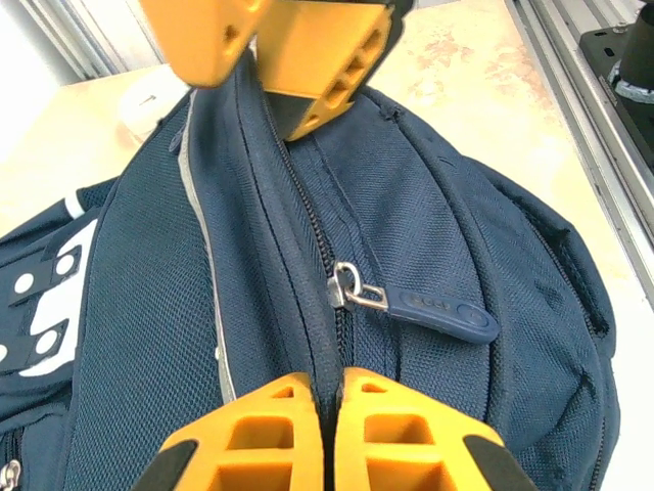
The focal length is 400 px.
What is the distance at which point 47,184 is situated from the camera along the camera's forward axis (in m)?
0.502

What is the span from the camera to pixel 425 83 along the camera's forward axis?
0.438 metres

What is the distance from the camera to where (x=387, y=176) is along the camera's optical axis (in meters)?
0.148

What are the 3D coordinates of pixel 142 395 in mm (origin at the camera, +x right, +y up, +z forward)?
(-63, -53, 138)

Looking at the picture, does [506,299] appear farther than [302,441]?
Yes

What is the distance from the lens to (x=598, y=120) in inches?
14.05

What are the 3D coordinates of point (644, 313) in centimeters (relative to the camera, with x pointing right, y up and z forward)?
(20.0, -4.4, 24.5)

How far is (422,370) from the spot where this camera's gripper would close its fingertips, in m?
0.031

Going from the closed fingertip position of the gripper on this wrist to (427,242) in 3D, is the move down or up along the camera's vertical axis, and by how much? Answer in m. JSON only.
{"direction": "up", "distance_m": 0.034}

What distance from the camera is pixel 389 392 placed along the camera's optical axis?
0.078 m

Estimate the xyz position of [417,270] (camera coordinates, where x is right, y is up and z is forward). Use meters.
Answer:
(0.029, -0.008, 0.122)

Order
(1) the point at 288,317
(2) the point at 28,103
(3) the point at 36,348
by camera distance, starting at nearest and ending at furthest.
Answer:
(1) the point at 288,317 → (3) the point at 36,348 → (2) the point at 28,103

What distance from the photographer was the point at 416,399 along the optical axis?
2.93 inches

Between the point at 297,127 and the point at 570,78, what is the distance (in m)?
0.381

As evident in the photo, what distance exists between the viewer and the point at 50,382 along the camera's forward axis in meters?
0.208

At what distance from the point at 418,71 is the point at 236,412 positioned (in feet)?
1.522

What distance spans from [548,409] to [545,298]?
0.037 metres

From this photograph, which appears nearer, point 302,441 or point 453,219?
point 302,441

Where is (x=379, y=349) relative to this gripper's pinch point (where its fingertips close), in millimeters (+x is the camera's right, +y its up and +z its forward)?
(15, 4, 18)

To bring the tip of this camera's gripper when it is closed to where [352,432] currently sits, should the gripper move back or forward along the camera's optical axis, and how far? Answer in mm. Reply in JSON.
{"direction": "back", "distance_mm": 29}

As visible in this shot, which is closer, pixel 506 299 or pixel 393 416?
pixel 393 416

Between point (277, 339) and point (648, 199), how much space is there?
314mm

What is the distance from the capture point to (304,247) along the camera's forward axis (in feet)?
0.328

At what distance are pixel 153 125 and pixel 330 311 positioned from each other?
456 millimetres

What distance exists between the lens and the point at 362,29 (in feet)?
0.471

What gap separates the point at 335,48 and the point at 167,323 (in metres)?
0.119

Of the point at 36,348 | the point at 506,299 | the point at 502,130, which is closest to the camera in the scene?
the point at 506,299
